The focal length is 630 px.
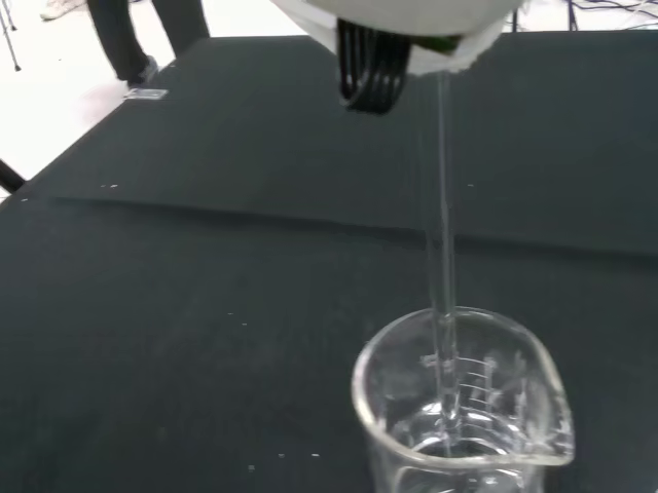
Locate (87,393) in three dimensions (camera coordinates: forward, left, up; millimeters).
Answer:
(365, 141, -85)

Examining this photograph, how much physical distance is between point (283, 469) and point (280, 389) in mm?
49

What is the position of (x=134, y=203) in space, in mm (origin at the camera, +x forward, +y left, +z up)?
(516, 162, 36)

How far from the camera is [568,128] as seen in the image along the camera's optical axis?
1.631 ft

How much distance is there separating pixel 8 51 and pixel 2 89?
0.48m

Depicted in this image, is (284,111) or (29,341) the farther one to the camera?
(284,111)

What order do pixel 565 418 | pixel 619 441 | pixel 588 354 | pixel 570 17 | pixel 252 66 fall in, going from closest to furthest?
1. pixel 565 418
2. pixel 619 441
3. pixel 588 354
4. pixel 252 66
5. pixel 570 17

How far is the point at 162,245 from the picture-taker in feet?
1.52

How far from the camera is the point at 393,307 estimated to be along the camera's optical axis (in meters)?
0.38

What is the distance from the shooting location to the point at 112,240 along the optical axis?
18.88 inches

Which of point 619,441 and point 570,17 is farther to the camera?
point 570,17

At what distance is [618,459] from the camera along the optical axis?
11.23 inches

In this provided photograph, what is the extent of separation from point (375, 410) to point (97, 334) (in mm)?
240

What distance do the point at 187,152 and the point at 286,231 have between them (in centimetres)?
16.7

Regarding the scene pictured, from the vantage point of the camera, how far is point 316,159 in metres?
0.52

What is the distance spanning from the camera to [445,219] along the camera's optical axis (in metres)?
0.43

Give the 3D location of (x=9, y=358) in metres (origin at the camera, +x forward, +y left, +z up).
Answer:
(0.398, 0.202, -0.070)

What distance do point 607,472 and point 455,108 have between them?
1.148 ft

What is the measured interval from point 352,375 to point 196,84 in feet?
1.45

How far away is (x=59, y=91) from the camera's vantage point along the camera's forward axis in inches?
103.37

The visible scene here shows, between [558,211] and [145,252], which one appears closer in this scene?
[558,211]

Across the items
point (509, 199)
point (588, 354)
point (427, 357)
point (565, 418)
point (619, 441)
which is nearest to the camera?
point (565, 418)

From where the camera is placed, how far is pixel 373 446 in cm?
21.5
